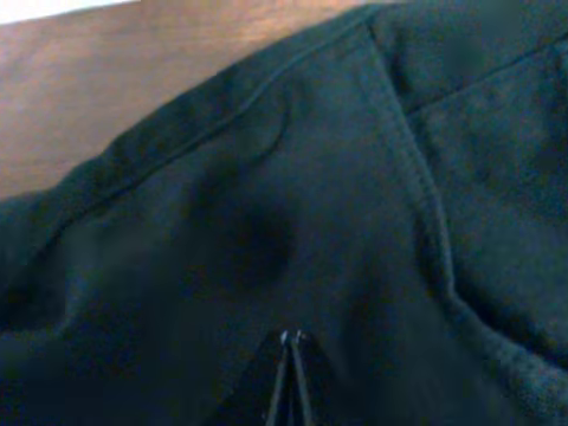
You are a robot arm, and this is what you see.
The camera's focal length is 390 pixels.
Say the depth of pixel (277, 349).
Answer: 3.2 inches.
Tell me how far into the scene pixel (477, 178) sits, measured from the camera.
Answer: 5.4 inches.
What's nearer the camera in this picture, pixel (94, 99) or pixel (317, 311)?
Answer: Pixel (317, 311).
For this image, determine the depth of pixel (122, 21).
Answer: 7.5 inches.
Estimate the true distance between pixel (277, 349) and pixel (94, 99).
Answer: 6.2 inches.
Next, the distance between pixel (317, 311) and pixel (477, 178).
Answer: 3.0 inches.
